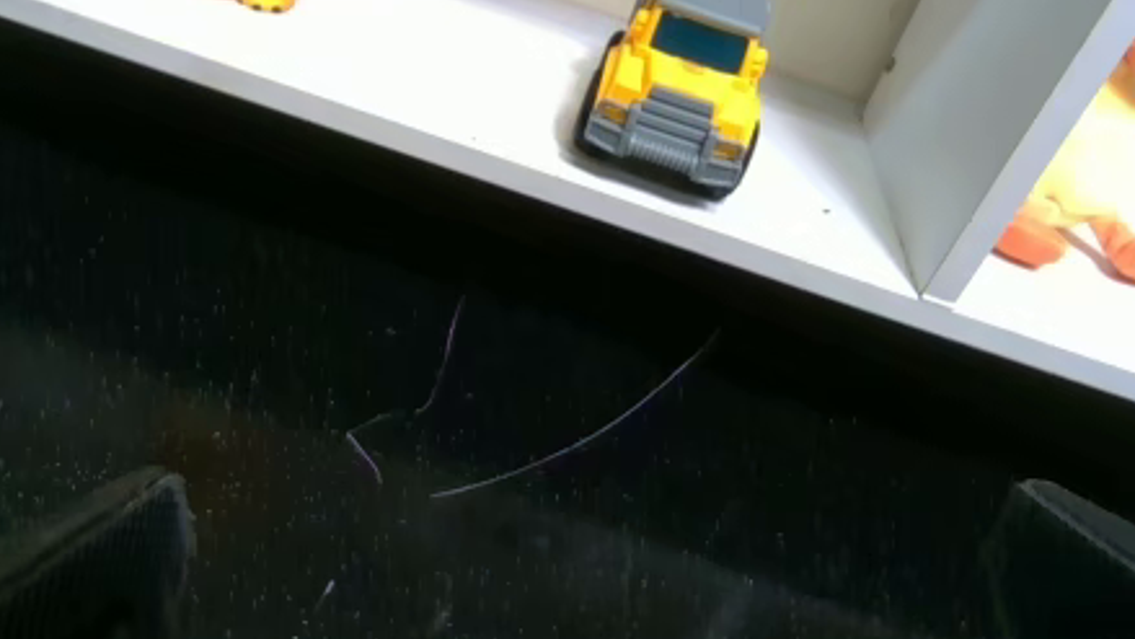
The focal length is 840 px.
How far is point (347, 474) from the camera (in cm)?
28.4
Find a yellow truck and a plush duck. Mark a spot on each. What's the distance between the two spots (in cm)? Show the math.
Yellow truck: pixel (670, 104), depth: about 28.3 cm
Plush duck: pixel (1084, 192), depth: about 35.4 cm
Gap in the image plane: about 18.9 cm
Depth gap = 35.4 - 28.3 = 7.1 cm
Total distance = sqrt(gap in the image plane^2 + depth gap^2) = sqrt(18.9^2 + 7.1^2) = 20.2 cm
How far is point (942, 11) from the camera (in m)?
0.38
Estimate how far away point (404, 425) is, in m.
0.31
